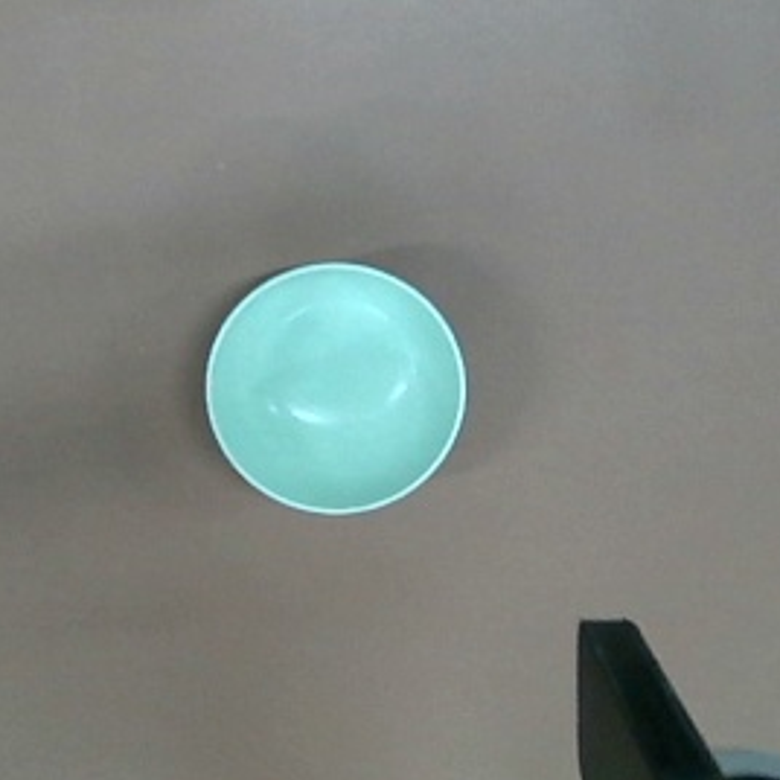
**Question:** In this picture, how far from the camera is the green bowl at (336, 388)?
**Answer:** I'd say 62.2 cm.

**Question:** Do you know how wide the green bowl at (336, 388) is?
**Answer:** I'd say 13.5 cm.

